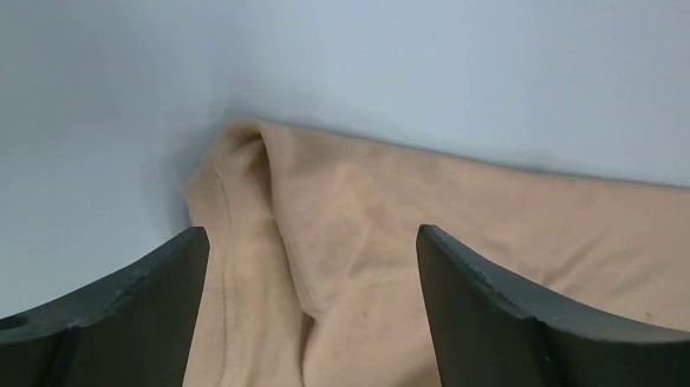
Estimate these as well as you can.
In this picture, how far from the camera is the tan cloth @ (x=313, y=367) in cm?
23.2 cm
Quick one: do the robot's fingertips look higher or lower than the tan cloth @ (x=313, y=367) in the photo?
higher
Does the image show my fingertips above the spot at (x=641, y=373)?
yes
